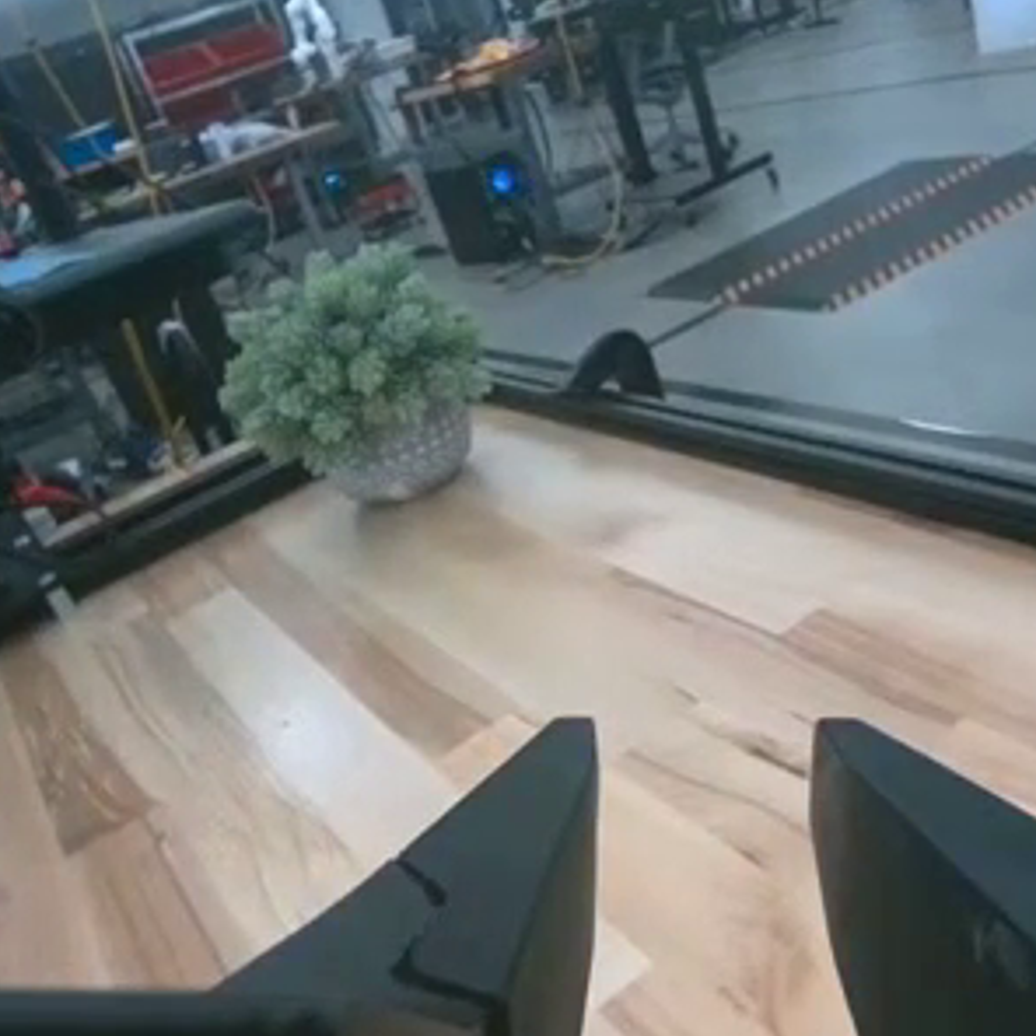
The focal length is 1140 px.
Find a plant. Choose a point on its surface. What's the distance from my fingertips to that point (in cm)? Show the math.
Where the fingertips would meet: pixel (705, 756), depth ≈ 10.9 cm
Plant: pixel (362, 369), depth ≈ 61.4 cm
Forward = object depth - fingertip depth = 61.4 - 10.9 = 50.5 cm
Right of the fingertips ≈ -13.6 cm
Down from the fingertips ≈ -12.2 cm
Distance = √(forward² + right² + down²) = √(50.5² + (-13.6)² + (-12.2)²) = 53.7 cm
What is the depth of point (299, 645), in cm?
56.1
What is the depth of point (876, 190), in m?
4.164
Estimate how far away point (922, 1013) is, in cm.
7.8
